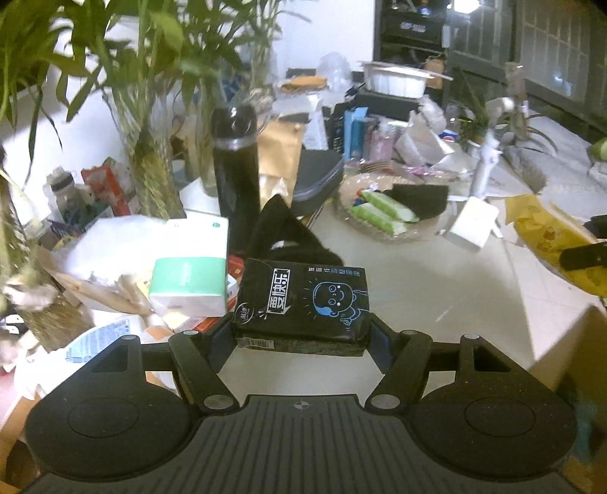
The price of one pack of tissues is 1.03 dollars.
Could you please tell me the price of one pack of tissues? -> 1.03 dollars
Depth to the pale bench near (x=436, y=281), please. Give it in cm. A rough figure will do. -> It's about 43 cm away.
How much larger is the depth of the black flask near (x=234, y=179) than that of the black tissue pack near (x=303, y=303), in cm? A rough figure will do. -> 23 cm, approximately.
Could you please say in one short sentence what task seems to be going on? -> The gripper seems to be picking up or moving a black pack with a cartoon face on it.
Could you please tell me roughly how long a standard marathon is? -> About 42.2 kilometres
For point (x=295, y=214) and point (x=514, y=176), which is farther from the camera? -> Point (x=514, y=176), I'd say.
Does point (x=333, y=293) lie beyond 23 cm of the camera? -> no
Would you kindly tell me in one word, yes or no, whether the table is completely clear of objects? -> No
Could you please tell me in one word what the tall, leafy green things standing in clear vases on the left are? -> Plants
